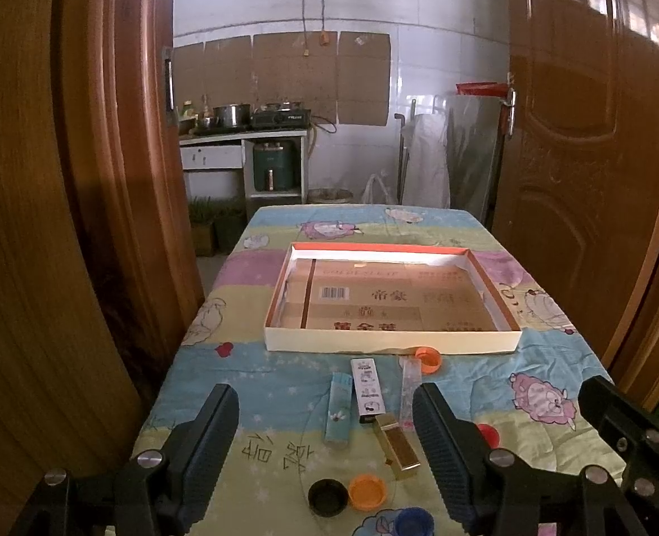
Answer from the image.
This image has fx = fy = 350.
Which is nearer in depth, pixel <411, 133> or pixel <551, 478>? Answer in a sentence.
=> Pixel <411, 133> and pixel <551, 478> differ in depth, and the closer of them is pixel <551, 478>.
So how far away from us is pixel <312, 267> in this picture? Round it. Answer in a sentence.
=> Pixel <312, 267> appears at a camera distance of 55 cm.
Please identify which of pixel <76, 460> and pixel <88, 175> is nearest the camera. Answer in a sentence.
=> Between pixel <88, 175> and pixel <76, 460>, the nearer to the camera turns out to be pixel <76, 460>.
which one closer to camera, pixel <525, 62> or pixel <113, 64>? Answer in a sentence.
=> Pixel <525, 62> and pixel <113, 64> differ in depth, and the closer of them is pixel <113, 64>.
